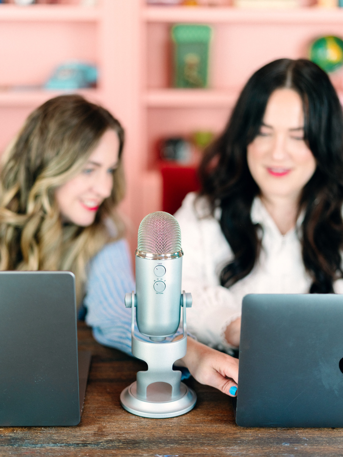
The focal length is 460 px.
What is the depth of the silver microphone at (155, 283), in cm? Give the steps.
Opposite edges: (158, 211), (158, 341)
Physical size across the line of sight ~ 21.7 cm
Size in pixels = 341 - 211 = 130 px
Distance = focal length * physical size / size in pixels = 460 * 21.7 / 130 = 76.8 cm
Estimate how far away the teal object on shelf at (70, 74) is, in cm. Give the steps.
Opposite edges: (46, 82), (96, 81)
Physical size across the line of sight ~ 27.1 cm
Size in pixels = sqrt((96 - 46)**2 + (82 - 81)**2) = 50 px
Distance = focal length * physical size / size in pixels = 460 * 27.1 / 50 = 249.3 cm
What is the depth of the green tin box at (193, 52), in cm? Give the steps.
Opposite edges: (191, 24), (191, 87)
Physical size across the line of sight ~ 34.7 cm
Size in pixels = 87 - 24 = 63 px
Distance = focal length * physical size / size in pixels = 460 * 34.7 / 63 = 253.4 cm
